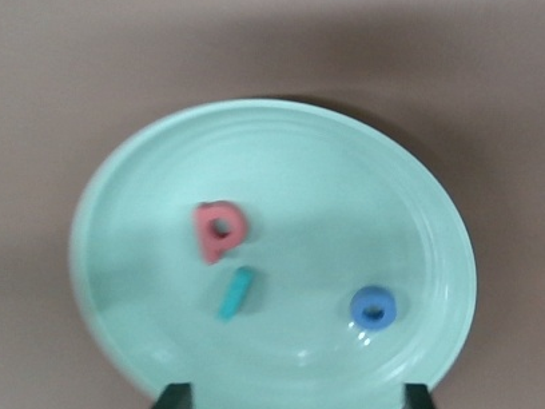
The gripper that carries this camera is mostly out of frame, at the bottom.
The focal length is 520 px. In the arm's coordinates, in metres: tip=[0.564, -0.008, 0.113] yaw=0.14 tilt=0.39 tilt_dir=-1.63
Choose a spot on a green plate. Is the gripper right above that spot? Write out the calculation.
Green plate: pixel (345, 211)
Spot straight below the gripper: (326, 231)
Gap right in the picture ~ 0.010 m
Gap up in the picture ~ 0.012 m
Picture right, in the arm's axes = (cos(yaw), sin(yaw)) = (cos(0.14), sin(0.14)) = (0.990, 0.140)
Picture up, in the arm's axes = (-sin(yaw), cos(yaw)) = (-0.140, 0.990)
Move = gap right * picture right + gap up * picture up = 0.010 * (0.990, 0.140) + 0.012 * (-0.140, 0.990) = (0.008, 0.013) m
New position = tip + move = (0.564, -0.008) + (0.008, 0.013) = (0.572, 0.005) m
Distance to move = sqrt(0.008**2 + 0.013**2) = 0.015 m
Lined up (within 0.02 m)? 0.015 < 0.02, so yes
